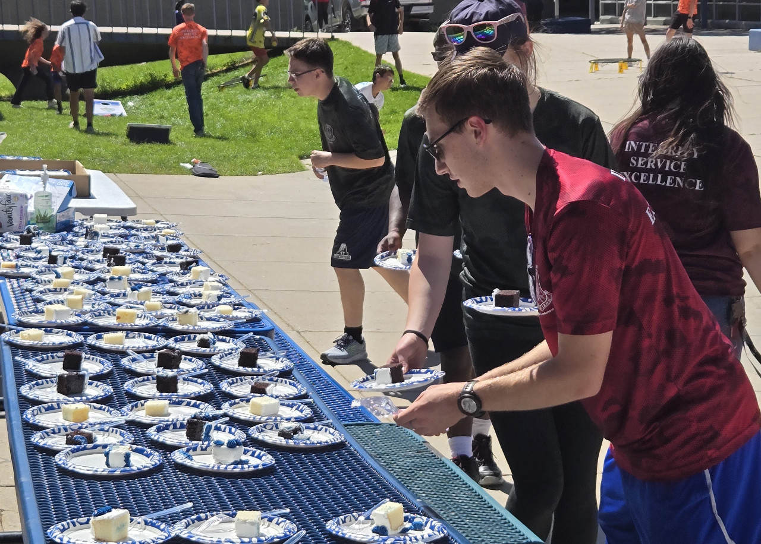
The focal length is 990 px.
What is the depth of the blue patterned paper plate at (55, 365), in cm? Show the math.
Edge pixels: (23, 366), (111, 363)
Physical span: about 31.1 cm
Span in the image = sqrt((111 - 23)^2 + (366 - 363)^2) = 88 px
Depth = focal length * physical span / span in the image = 990 * 31.1 / 88 = 349.9 cm
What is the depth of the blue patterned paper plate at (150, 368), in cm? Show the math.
Edge pixels: (119, 362), (205, 364)
Physical span: about 31.0 cm
Span in the image = sqrt((205 - 119)^2 + (364 - 362)^2) = 86 px
Depth = focal length * physical span / span in the image = 990 * 31.0 / 86 = 356.9 cm
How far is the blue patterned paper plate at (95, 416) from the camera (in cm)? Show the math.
Edge pixels: (23, 417), (119, 410)
Physical span: about 29.7 cm
Span in the image = sqrt((119 - 23)^2 + (417 - 410)^2) = 96 px
Depth = focal length * physical span / span in the image = 990 * 29.7 / 96 = 306.3 cm
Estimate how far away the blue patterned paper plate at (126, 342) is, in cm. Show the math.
Edge pixels: (86, 340), (166, 343)
Physical span: about 30.6 cm
Span in the image = sqrt((166 - 86)^2 + (343 - 340)^2) = 80 px
Depth = focal length * physical span / span in the image = 990 * 30.6 / 80 = 378.7 cm
